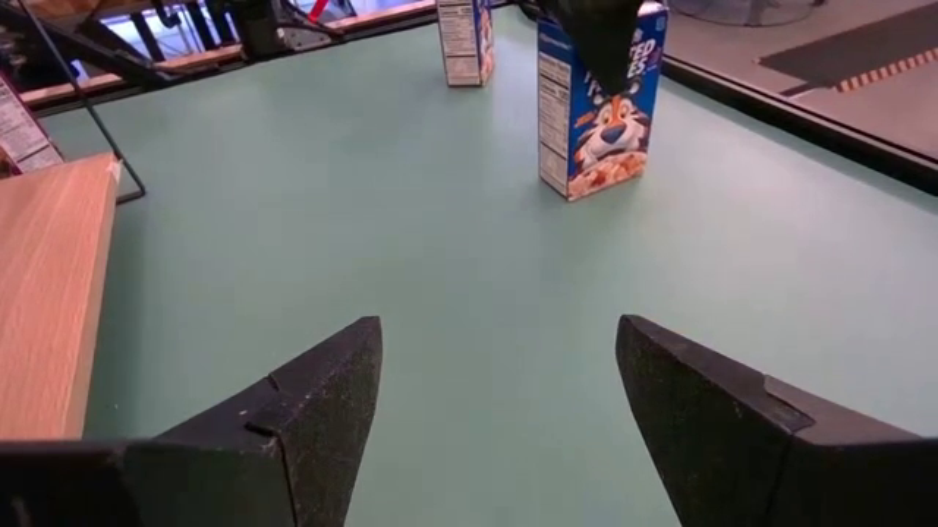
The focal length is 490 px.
From the wrist camera's point of view, how high or low is the blue cereal box near column 594, row 123 relative to the gripper's aim?
Roughly 0.027 meters up.
How far ahead of your fingertips is the blue cereal box near column 594, row 123, counting only the way the gripper faces?
The blue cereal box near column 594, row 123 is 0.254 meters ahead.
Should you shift left or right to be lined up with the blue cereal box near column 594, row 123?
I'd say right.
